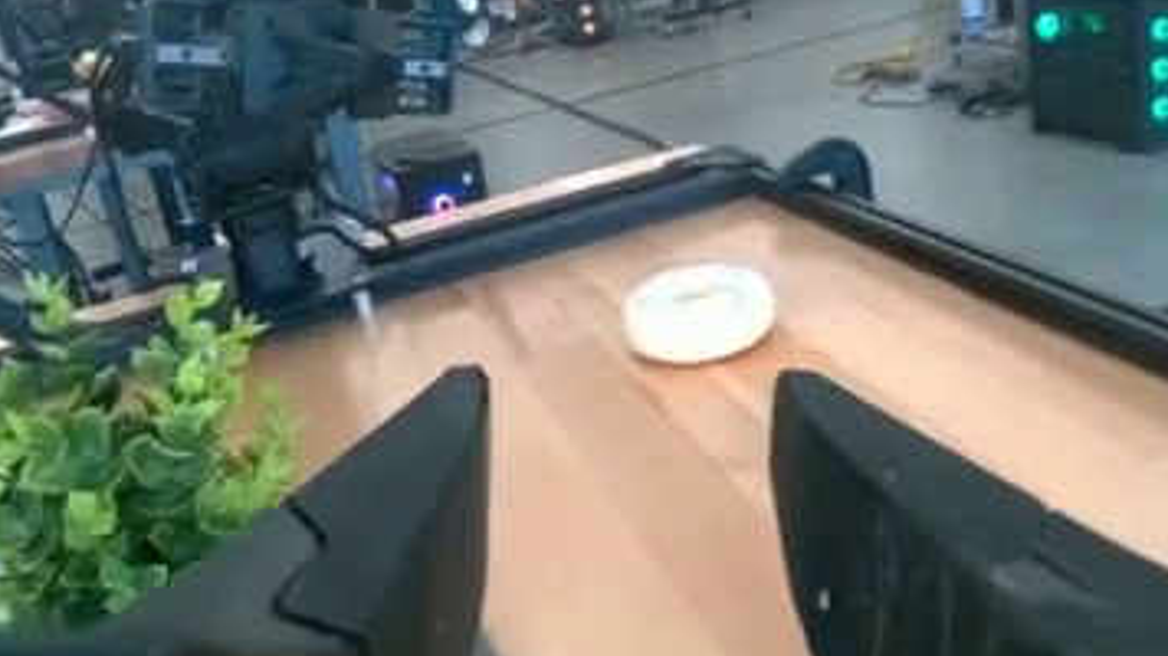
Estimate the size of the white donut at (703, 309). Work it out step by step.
Physical size ~ 8.1 cm
Edges: (625, 326), (774, 301)
Size in the image = sqrt((774 - 625)**2 + (326 - 301)**2) = 151 px
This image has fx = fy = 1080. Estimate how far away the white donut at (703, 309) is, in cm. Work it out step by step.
Depth = focal length * physical size / size in the image = 1080 * 8.1 / 151 = 57.9 cm
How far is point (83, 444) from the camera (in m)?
0.28
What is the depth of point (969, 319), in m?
0.55
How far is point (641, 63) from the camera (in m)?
5.08
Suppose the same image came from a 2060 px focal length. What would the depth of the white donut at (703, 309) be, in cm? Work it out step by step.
Depth = focal length * physical size / size in the image = 2060 * 8.1 / 151 = 110.5 cm
